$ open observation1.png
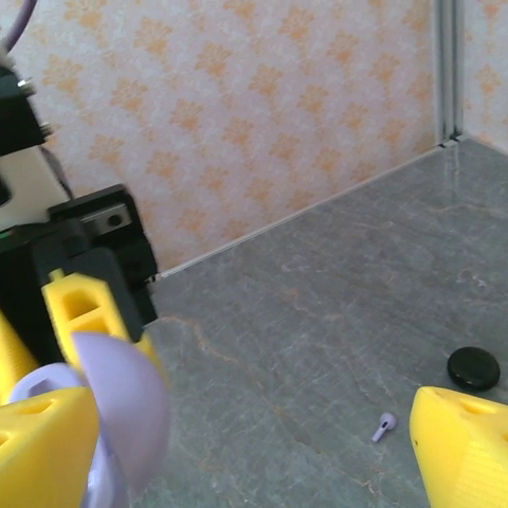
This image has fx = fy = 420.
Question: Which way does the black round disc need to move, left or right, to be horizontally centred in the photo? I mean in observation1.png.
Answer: Left.

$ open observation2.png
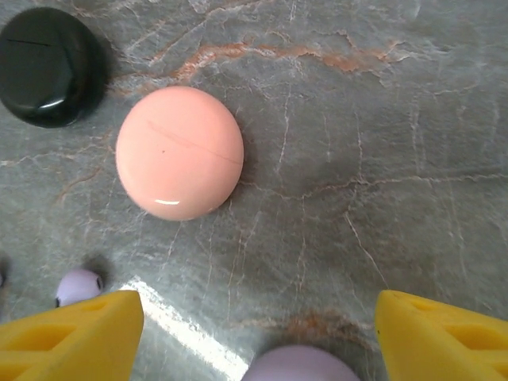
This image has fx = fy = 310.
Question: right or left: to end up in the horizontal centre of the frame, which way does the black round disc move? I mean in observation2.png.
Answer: Right.

